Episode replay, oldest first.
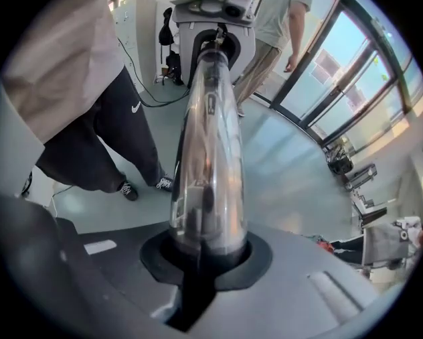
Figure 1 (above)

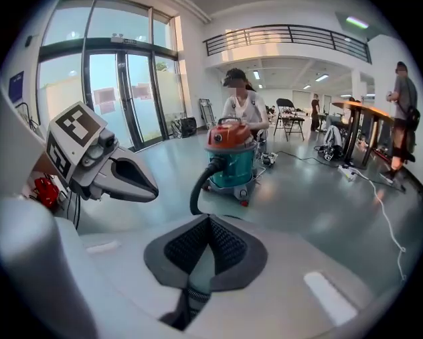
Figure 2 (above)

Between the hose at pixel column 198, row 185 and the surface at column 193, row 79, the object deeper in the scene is the surface at column 193, row 79.
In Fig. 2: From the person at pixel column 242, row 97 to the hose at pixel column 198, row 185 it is 96 cm.
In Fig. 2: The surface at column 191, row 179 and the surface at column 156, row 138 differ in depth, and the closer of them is the surface at column 191, row 179.
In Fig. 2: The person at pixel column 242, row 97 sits 86 cm from the camera.
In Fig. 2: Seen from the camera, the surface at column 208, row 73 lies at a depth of 304 cm.
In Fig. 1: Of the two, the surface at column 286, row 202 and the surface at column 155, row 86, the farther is the surface at column 155, row 86.
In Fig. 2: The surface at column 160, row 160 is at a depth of 139 cm.
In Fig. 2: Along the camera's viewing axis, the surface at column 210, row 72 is 315 cm out.
